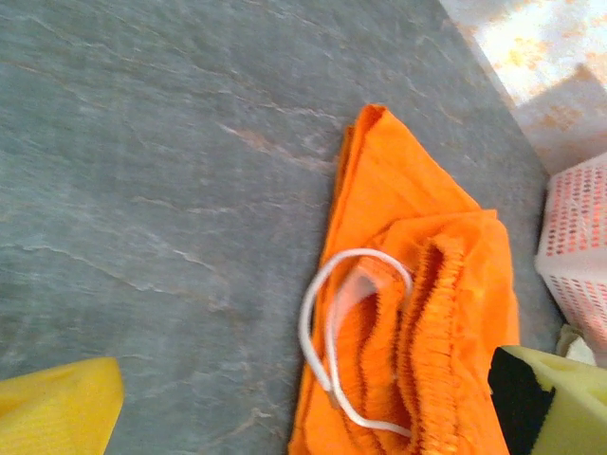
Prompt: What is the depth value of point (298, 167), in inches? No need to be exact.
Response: About 10in.

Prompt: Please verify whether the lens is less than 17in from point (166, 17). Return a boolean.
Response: True

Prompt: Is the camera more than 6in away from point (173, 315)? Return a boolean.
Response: True

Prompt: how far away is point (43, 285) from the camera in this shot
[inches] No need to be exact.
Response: Approximately 6in.

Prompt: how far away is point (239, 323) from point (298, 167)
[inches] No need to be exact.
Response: Roughly 4in in a straight line.

